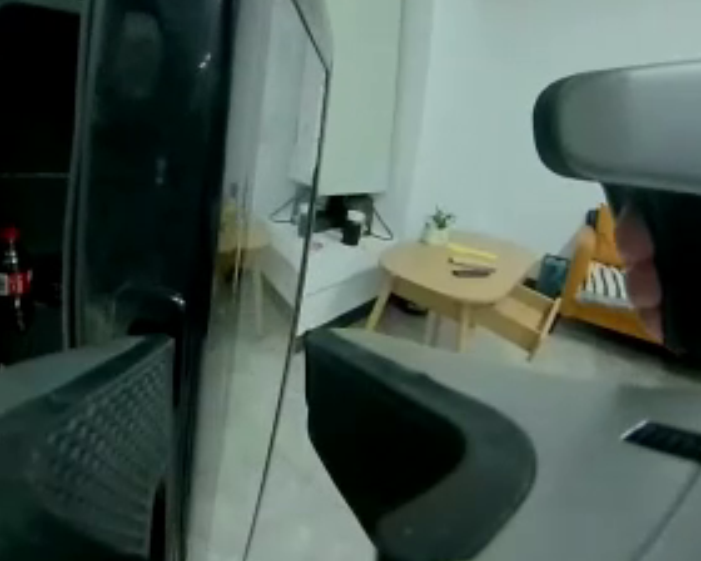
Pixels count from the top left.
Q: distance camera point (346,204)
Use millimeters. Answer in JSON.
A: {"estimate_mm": 1839}
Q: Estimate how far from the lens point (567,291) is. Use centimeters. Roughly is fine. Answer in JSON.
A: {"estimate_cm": 243}
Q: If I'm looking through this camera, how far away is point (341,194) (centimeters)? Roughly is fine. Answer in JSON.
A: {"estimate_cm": 170}
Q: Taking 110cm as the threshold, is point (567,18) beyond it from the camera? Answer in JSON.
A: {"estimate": true}
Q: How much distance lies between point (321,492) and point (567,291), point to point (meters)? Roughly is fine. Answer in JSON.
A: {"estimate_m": 2.03}
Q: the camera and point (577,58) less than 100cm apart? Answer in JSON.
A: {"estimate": false}
